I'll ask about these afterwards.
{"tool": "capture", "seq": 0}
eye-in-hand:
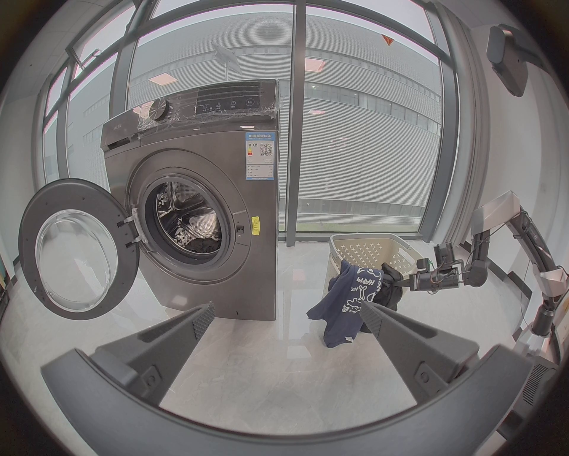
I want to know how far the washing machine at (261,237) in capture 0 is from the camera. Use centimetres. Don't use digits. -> Forty-two centimetres
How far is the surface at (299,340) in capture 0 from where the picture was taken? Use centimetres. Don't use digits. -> Fifty-four centimetres
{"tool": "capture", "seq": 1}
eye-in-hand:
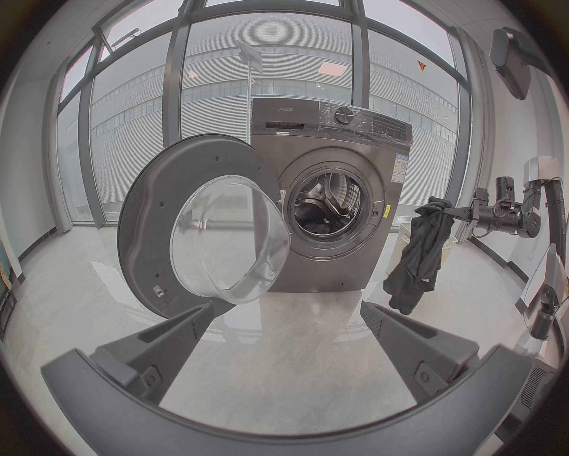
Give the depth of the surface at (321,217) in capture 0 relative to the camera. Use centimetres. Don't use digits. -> One hundred twenty-six centimetres
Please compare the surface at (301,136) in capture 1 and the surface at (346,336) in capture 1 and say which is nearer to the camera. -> The surface at (301,136) in capture 1
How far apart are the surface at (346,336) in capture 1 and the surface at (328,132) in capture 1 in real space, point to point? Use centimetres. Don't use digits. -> Seventy-nine centimetres
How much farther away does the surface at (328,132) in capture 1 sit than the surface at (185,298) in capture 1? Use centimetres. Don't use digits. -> Seventeen centimetres
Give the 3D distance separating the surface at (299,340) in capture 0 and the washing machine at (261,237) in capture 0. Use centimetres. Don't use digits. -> Forty-seven centimetres
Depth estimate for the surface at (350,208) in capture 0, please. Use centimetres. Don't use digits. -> One hundred twenty-four centimetres
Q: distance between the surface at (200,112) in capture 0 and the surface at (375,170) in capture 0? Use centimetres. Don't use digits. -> One hundred twenty-five centimetres
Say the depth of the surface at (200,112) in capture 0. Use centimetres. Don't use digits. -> Twenty-seven centimetres
